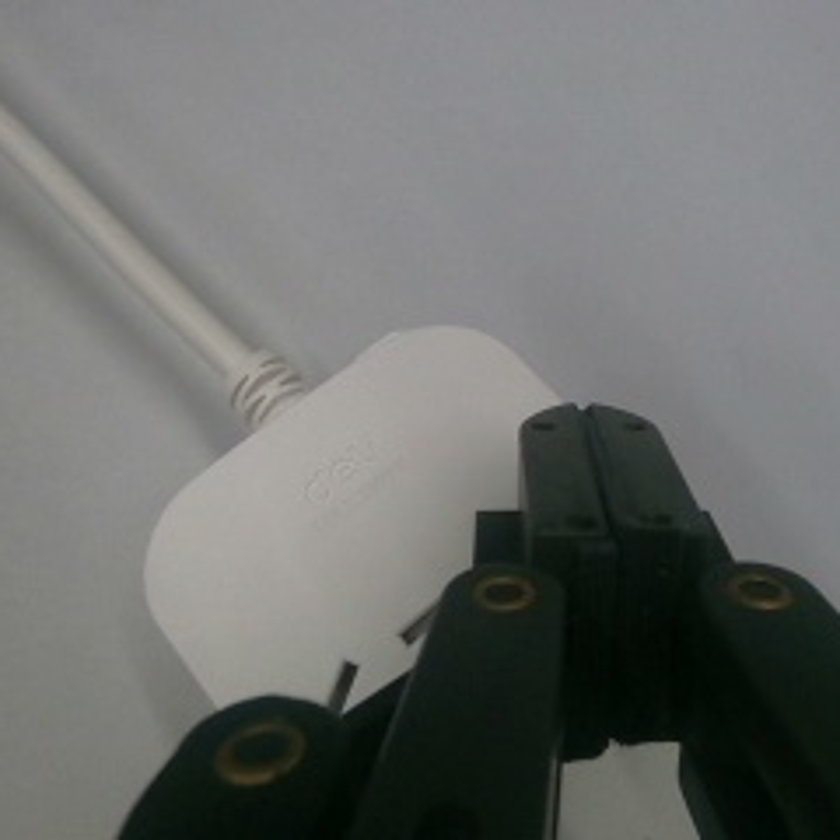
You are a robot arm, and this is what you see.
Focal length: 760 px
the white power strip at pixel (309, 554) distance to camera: 11.1 centimeters
